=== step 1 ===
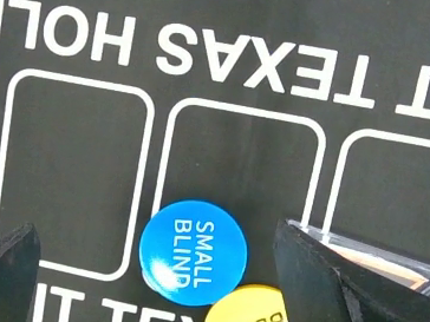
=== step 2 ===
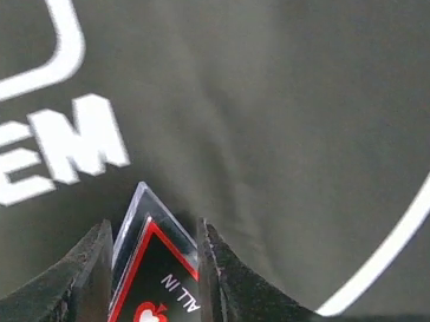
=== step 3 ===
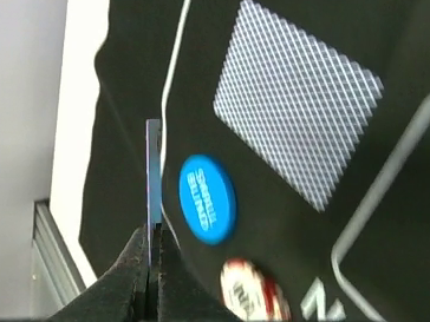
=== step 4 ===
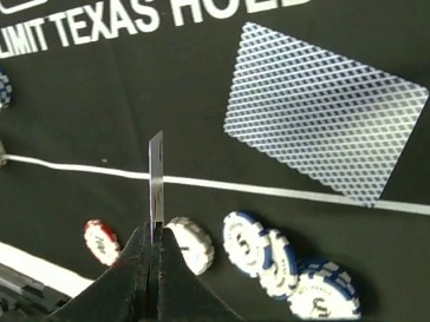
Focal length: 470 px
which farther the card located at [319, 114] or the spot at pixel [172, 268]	the card located at [319, 114]
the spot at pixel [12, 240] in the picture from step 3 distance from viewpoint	63.9 cm
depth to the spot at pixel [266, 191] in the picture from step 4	25.8 cm
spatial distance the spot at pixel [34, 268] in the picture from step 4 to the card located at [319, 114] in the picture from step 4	41.0 cm
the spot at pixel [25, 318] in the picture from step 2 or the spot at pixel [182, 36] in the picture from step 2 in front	the spot at pixel [25, 318] in the picture from step 2
